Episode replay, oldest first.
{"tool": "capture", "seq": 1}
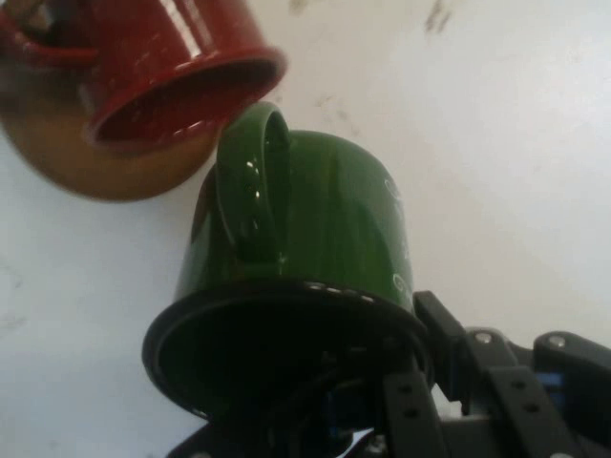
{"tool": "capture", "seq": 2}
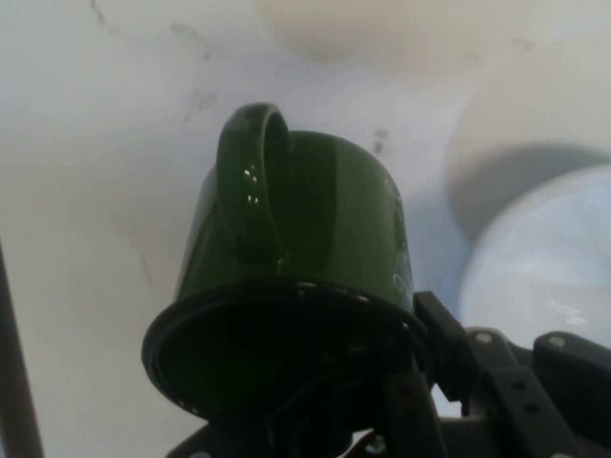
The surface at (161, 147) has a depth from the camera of 36.8 centimetres.
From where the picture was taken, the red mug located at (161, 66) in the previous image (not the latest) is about 22.4 centimetres away.
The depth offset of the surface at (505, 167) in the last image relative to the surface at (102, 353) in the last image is -13.7 centimetres.
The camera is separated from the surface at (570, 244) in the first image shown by 34.0 centimetres.
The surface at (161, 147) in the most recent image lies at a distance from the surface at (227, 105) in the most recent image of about 5.5 centimetres.
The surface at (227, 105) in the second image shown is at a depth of 34.6 centimetres.
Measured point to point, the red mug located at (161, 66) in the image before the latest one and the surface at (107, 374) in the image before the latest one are 24.3 centimetres apart.
